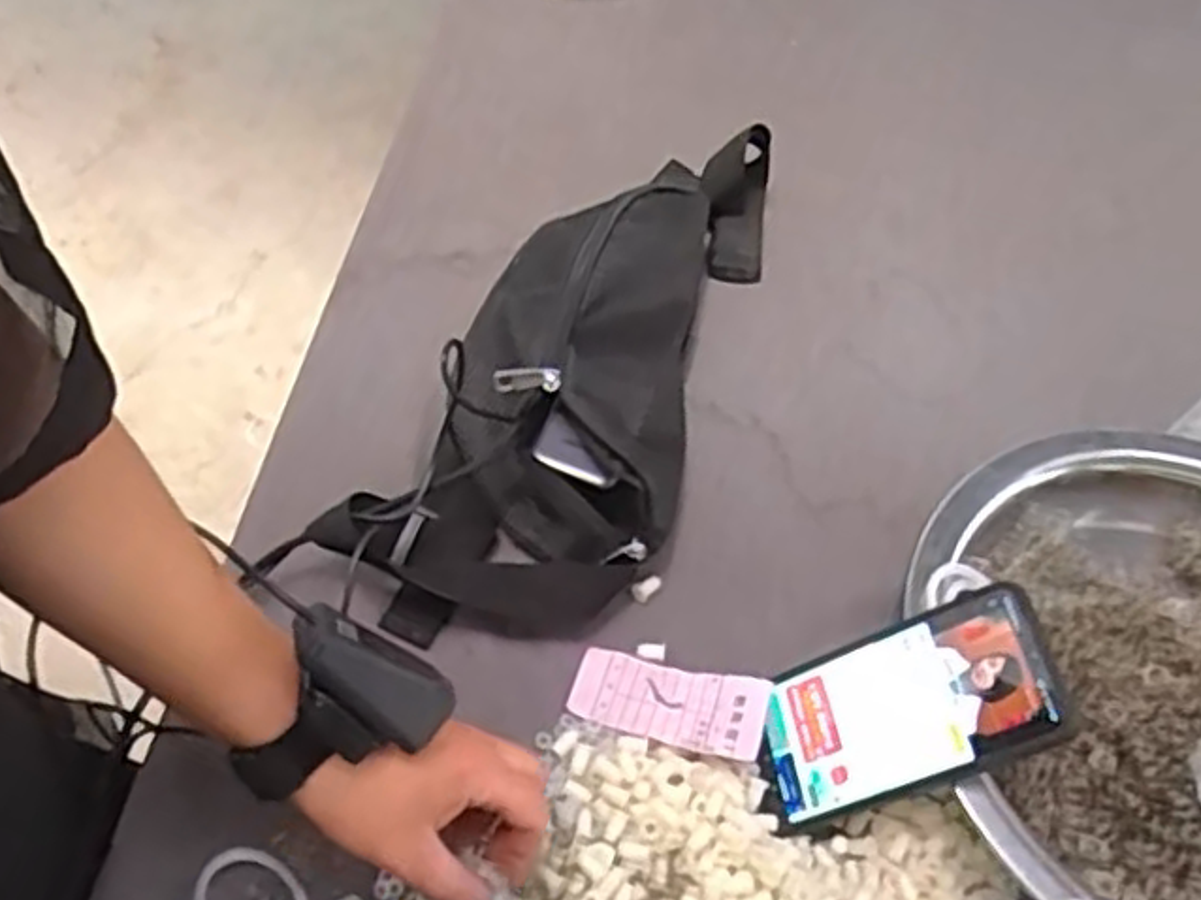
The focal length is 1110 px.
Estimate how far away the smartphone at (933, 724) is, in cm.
54.5
